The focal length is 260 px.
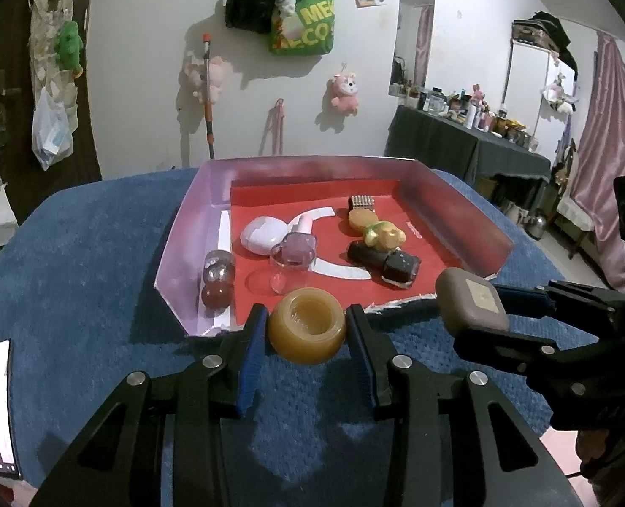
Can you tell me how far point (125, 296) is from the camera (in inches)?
8.14

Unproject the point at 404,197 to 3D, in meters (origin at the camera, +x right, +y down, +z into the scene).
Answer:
(0.148, -0.090, 0.393)

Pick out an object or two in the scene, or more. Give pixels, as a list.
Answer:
- amber ring [307,325]

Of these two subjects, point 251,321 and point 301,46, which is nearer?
point 251,321

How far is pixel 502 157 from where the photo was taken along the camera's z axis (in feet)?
3.58

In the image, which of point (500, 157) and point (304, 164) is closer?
point (304, 164)

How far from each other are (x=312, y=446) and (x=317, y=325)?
0.321 ft

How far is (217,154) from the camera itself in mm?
1304

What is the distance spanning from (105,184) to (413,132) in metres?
1.54

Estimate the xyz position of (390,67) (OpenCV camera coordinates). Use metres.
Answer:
(0.492, -1.137, 1.253)

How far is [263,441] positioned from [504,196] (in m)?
2.42

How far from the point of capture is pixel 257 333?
0.10m

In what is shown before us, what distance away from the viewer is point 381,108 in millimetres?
1430

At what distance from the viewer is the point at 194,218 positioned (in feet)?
0.83

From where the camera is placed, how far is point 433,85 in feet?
4.57

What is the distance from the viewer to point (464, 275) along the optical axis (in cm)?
13.6

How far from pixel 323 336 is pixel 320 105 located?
1490 millimetres

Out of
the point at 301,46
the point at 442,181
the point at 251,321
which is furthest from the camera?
the point at 301,46
